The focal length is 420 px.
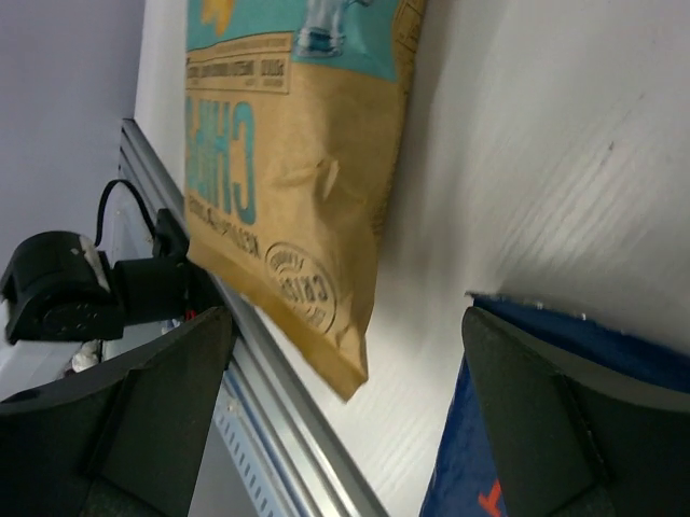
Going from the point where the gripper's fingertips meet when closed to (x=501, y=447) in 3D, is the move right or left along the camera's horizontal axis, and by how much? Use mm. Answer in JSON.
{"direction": "right", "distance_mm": 43}

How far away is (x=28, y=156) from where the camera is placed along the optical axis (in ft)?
1.786

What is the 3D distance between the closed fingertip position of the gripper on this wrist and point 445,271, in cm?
6.5

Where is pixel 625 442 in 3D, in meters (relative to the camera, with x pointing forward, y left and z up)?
(0.062, -0.041, -0.027)

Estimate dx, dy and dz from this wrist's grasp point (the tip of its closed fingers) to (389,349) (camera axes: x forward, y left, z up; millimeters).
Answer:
(74, -23, -26)

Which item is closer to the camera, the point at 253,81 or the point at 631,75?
the point at 631,75

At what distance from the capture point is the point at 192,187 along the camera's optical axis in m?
0.257

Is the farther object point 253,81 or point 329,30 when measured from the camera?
point 253,81

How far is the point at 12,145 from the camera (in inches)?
20.74

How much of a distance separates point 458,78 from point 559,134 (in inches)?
2.07

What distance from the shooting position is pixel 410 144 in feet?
0.666

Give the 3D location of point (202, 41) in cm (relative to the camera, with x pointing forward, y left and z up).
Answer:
(21.7, 7.6, 11.5)

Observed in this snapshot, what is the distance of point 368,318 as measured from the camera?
0.603ft

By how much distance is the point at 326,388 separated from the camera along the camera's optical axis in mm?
271

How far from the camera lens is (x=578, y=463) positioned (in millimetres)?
75

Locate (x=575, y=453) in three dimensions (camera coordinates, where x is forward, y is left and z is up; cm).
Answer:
(7.6, -4.1, -3.5)

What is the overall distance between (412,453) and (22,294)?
1.006 ft

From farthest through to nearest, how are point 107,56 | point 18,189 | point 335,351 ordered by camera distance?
point 18,189 → point 107,56 → point 335,351

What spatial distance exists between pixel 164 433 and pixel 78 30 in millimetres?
576

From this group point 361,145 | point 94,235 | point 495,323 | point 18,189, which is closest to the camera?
point 495,323

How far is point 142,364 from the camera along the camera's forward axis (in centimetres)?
9.2

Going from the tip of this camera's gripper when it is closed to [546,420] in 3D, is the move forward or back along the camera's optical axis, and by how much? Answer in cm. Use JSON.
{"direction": "back", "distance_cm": 6.2}

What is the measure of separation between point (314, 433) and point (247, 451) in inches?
4.47

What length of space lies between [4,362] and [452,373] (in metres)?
0.355

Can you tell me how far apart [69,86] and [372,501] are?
1.913 ft

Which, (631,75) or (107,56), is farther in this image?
(107,56)

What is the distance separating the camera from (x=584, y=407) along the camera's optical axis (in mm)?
73
